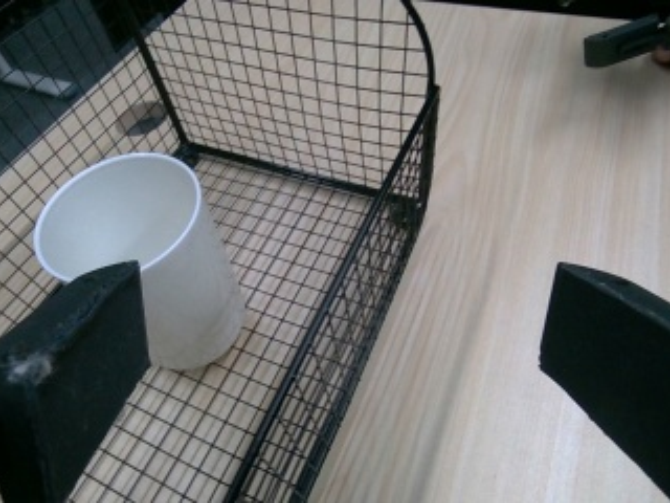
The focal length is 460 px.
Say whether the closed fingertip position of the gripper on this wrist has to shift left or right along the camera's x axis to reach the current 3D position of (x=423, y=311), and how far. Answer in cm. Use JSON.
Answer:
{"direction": "right", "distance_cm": 5.1}

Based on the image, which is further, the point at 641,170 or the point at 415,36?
the point at 415,36

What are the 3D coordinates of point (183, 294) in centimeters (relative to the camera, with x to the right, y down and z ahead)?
(-6.5, 1.8, 19.1)

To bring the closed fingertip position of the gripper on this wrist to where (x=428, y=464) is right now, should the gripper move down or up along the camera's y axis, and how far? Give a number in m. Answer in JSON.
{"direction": "down", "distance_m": 0.097}

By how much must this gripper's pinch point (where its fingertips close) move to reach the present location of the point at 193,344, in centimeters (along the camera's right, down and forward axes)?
(-7.3, 3.9, 11.1)

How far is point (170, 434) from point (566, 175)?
30.7 cm

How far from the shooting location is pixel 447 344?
26.2cm

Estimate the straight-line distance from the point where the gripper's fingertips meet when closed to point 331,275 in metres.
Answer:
0.179

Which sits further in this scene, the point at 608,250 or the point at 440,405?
the point at 608,250

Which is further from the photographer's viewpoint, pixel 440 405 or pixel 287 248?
pixel 287 248

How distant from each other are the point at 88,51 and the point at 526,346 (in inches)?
77.94

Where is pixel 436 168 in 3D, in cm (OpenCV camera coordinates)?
(7.4, -6.1, 34.2)

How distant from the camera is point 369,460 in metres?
0.228

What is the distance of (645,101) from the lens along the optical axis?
1.207 ft

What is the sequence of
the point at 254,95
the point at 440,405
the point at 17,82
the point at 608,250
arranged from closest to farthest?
the point at 440,405 → the point at 608,250 → the point at 254,95 → the point at 17,82

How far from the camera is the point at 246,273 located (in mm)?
297

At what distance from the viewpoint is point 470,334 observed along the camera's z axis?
0.265 meters

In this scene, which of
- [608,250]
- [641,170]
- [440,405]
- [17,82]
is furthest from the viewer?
[17,82]

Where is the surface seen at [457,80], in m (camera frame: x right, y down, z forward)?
(0.105, -0.148, 0.401)

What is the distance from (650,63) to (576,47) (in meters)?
0.058

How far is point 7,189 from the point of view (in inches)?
14.25

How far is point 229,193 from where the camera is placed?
1.118ft

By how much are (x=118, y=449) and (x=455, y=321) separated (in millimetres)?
200

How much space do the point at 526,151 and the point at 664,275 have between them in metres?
0.122

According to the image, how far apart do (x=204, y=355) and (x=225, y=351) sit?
17 mm

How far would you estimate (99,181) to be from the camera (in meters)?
0.208

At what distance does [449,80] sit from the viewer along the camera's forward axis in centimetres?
40.2
